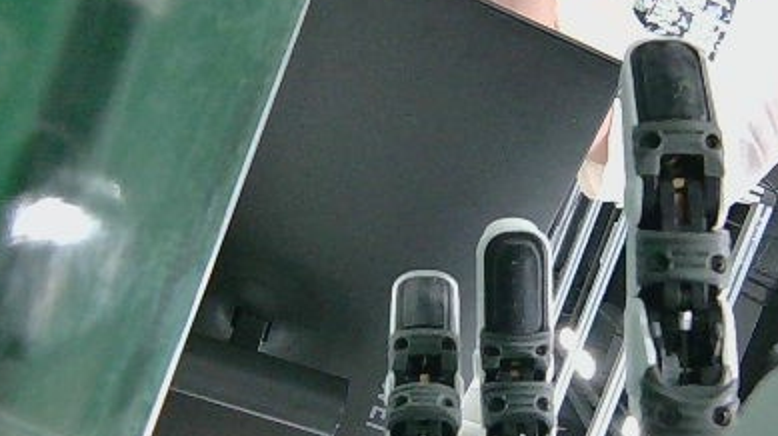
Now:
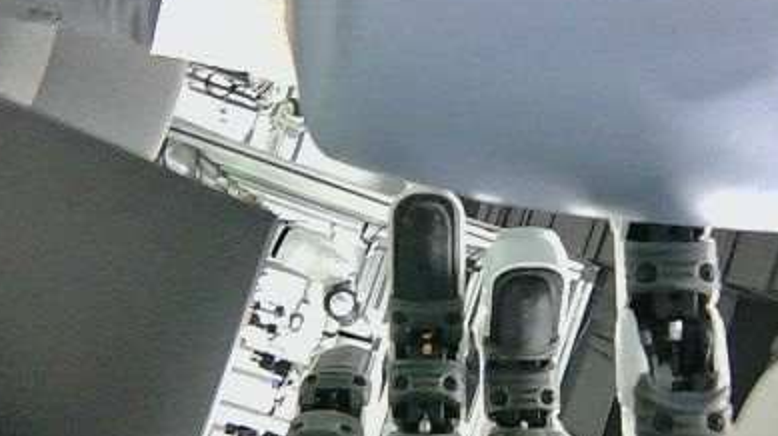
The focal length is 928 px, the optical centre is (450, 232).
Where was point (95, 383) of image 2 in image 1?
[418, 229]
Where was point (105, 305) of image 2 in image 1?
[438, 150]
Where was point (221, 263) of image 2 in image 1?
[563, 108]
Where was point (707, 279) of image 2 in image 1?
moved
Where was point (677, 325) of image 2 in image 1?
moved
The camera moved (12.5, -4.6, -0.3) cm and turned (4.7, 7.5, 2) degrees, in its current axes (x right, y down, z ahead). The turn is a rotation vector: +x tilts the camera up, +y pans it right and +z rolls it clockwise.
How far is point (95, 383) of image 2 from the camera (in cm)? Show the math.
In image 1: (418, 229)
Lens distortion: small
With the camera's turn undone = (418, 229) rotated by (-4.7, -7.5, -2) degrees = (296, 309)
Shift in x = 296 - 95 = 201 px
Pixels from centre = 296 - 450 = -154 px
Depth = (focal length × move right - pixels from centre × move ahead) / shift = (928 × 12.5 - (-154) × (-0.3)) / 201 = (11600 - 46.2) / 201 = 11553.8 / 201 = 57.5 cm
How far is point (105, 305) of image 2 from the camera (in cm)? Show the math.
In image 1: (438, 150)
Lens distortion: small
With the camera's turn undone = (438, 150) rotated by (-4.7, -7.5, -2) degrees = (314, 229)
Shift in x = 314 - 105 = 209 px
Pixels from centre = 314 - 450 = -136 px
Depth = (focal length × move right - pixels from centre × move ahead) / shift = (928 × 12.5 - (-136) × (-0.3)) / 209 = (11600 - 40.8) / 209 = 11559.2 / 209 = 55.3 cm
